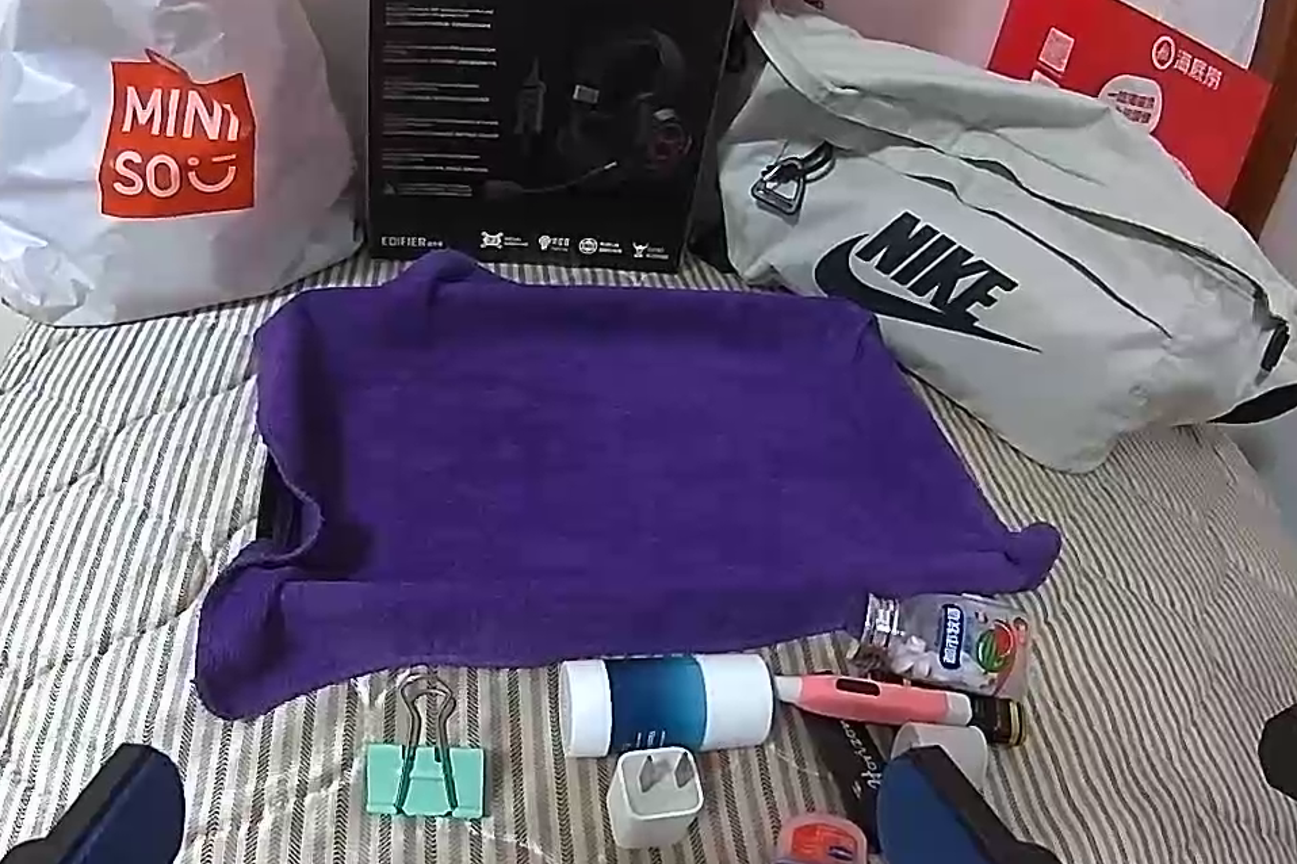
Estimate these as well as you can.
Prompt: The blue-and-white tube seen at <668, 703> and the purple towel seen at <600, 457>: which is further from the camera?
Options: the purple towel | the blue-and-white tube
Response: the purple towel

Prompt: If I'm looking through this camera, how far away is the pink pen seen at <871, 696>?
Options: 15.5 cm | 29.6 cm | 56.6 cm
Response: 29.6 cm

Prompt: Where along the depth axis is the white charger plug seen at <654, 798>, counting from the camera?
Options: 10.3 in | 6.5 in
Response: 10.3 in

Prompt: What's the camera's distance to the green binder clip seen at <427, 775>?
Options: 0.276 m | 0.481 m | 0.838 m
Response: 0.276 m

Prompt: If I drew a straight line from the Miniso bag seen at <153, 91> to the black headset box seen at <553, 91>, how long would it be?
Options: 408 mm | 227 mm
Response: 227 mm

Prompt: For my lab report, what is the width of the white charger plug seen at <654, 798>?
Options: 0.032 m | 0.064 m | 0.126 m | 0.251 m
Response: 0.032 m

